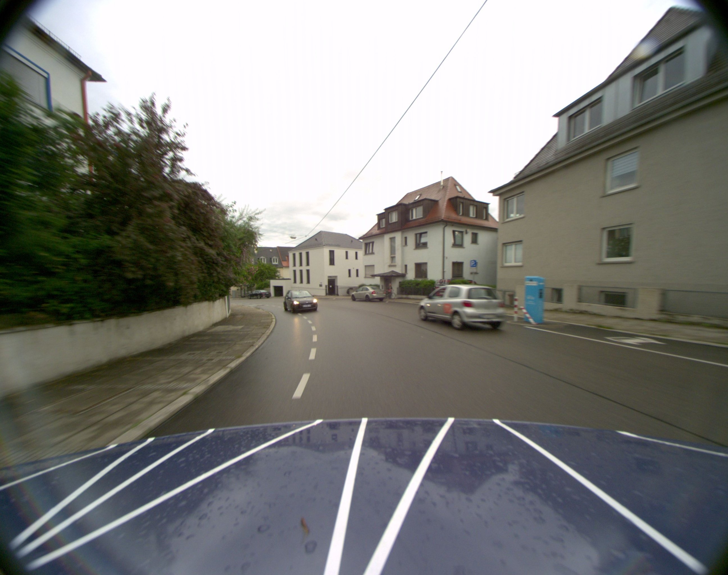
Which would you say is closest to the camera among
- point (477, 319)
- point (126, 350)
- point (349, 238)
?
point (126, 350)

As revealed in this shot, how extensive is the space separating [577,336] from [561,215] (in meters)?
8.58

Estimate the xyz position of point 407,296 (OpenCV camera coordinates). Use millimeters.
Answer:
(4287, 634, 26105)

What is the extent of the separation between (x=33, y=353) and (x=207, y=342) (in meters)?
4.04

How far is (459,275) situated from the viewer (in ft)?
82.3

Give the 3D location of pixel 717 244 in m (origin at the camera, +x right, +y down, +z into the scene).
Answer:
(11.31, -1.47, 8.22)

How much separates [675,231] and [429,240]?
650 inches

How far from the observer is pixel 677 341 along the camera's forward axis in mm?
6821

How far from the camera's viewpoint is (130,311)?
19.4ft

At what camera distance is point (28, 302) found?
12.9 feet

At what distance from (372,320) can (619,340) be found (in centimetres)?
815

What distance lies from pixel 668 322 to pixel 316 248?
36744 millimetres

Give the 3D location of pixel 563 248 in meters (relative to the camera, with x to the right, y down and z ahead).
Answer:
(10.34, -2.19, 13.31)

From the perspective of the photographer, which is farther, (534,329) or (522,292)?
(522,292)

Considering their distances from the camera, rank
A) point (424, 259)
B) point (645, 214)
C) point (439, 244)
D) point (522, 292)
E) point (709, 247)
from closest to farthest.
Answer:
point (709, 247)
point (645, 214)
point (522, 292)
point (439, 244)
point (424, 259)

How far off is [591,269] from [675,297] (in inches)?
121

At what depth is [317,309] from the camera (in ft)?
56.5

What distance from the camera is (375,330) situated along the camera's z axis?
9328 mm

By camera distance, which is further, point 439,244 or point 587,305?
point 439,244

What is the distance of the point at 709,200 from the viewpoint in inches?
329

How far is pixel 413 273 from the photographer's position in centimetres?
2684

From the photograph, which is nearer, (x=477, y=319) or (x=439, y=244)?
(x=477, y=319)

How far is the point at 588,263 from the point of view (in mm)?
12101
